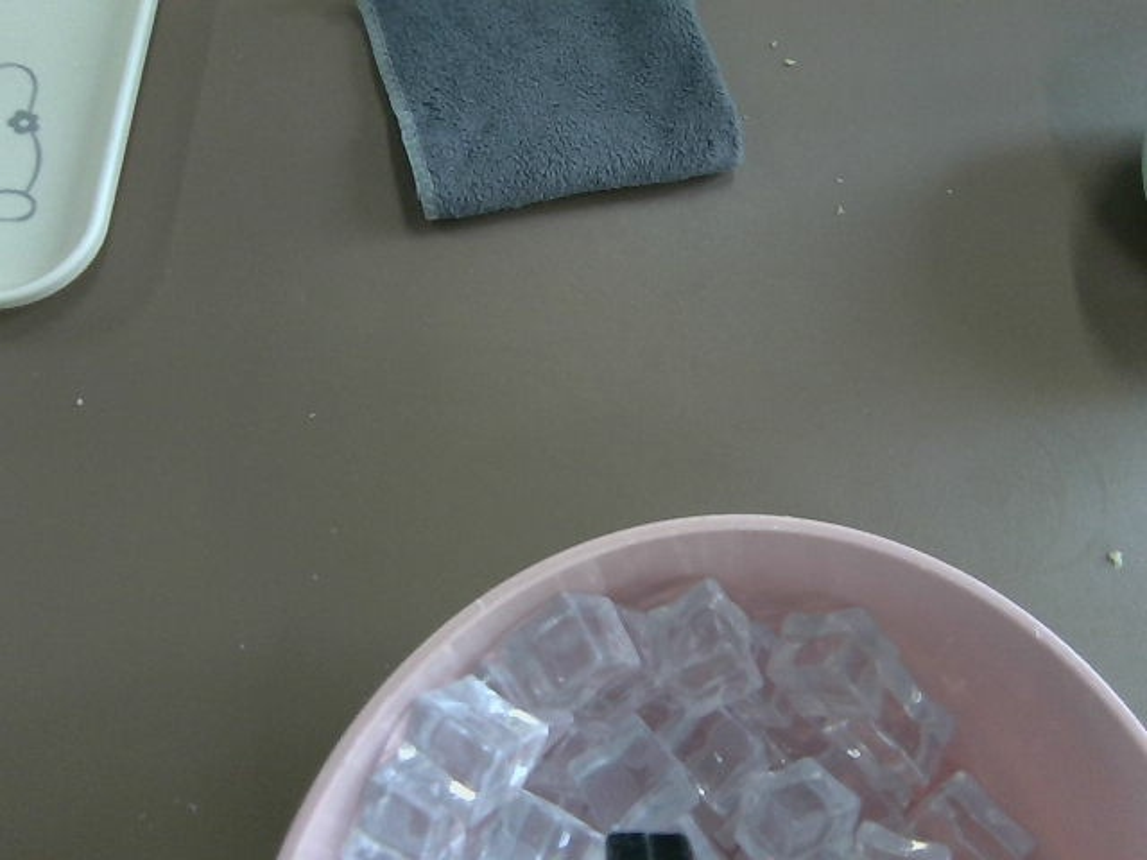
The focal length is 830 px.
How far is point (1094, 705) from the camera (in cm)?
17.8
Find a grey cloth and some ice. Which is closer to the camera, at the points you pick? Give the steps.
Grey cloth: at (524, 99), depth ≈ 30.7 cm
Ice: at (798, 814), depth ≈ 20.5 cm
Compare the depths: 20.5 < 30.7
Closer: ice
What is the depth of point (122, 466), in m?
0.268
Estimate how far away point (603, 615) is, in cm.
19.5
